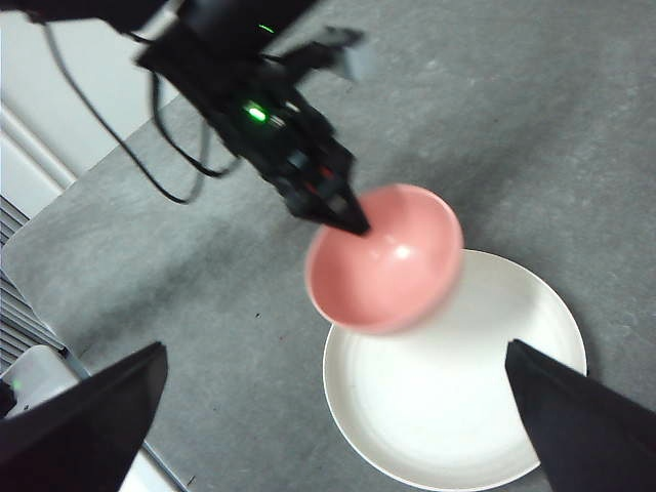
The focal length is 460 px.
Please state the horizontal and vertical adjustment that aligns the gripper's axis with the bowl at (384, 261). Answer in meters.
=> right 0.040 m and down 0.080 m
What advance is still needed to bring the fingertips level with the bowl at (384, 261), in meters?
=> approximately 0.248 m
